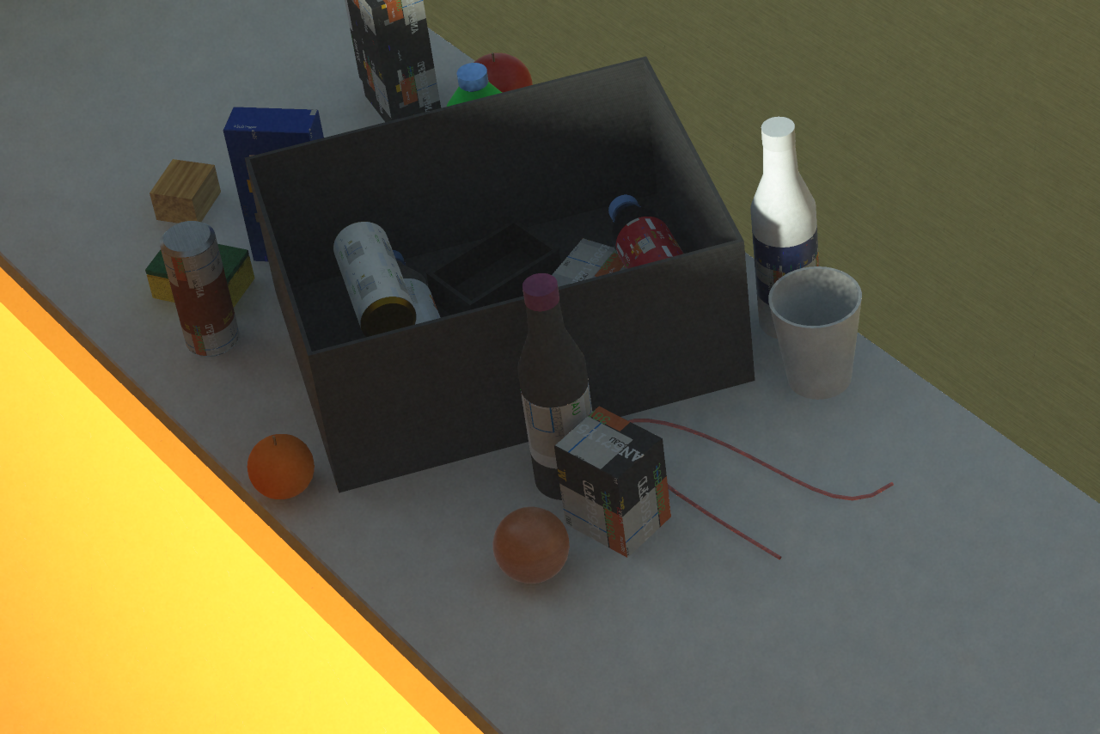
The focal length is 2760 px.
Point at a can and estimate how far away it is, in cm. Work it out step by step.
Location: (199, 288)
Edge pixels: (173, 295), (226, 282)
Span in pixels = √((226 − 173)² + (295 − 282)²) = 55 px
Actual span ≈ 5.2 cm
Distance = focal length × actual span / span in pixels = 2760 × 5.2 / 55 = 260.9 cm
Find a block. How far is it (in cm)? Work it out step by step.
Location: (185, 192)
Edge pixels: (153, 187), (217, 197)
Span in pixels = √((217 − 153)² + (197 − 187)²) = 65 px
Actual span ≈ 6.6 cm
Distance = focal length × actual span / span in pixels = 2760 × 6.6 / 65 = 280.2 cm
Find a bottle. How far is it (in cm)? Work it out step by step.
Location: (780, 217)
Edge pixels: (751, 229), (817, 224)
Span in pixels = √((817 − 751)² + (229 − 224)²) = 66 px
Actual span ≈ 6.0 cm
Distance = focal length × actual span / span in pixels = 2760 × 6.0 / 66 = 250.9 cm
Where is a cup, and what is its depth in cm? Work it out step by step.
Location: (816, 328)
Edge pixels: (808, 267), (838, 393)
Span in pixels = √((838 − 808)² + (393 − 267)²) = 130 px
Actual span ≈ 11.9 cm
Distance = focal length × actual span / span in pixels = 2760 × 11.9 / 130 = 252.6 cm
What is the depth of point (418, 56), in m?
2.86
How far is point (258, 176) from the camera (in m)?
2.64
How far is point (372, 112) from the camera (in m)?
2.94
